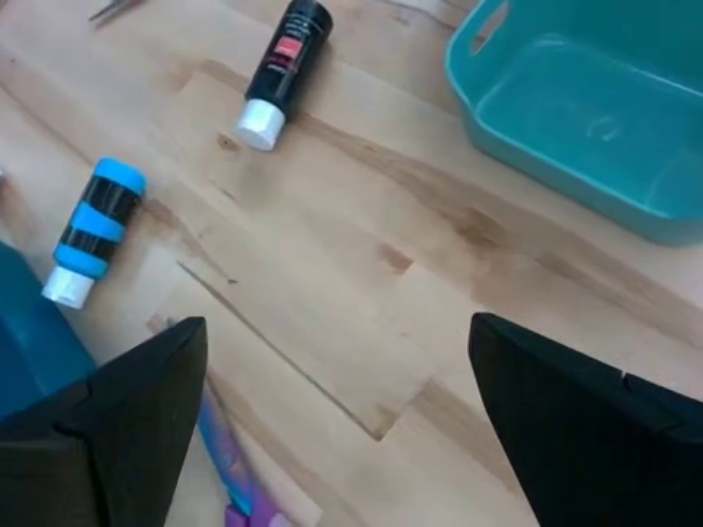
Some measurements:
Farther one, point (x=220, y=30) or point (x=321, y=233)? point (x=220, y=30)
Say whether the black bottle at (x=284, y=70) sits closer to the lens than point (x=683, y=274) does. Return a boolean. false
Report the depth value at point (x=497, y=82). 28.7 centimeters
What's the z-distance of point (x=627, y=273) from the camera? 24.5 centimeters
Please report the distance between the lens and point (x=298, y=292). 27.8 centimeters
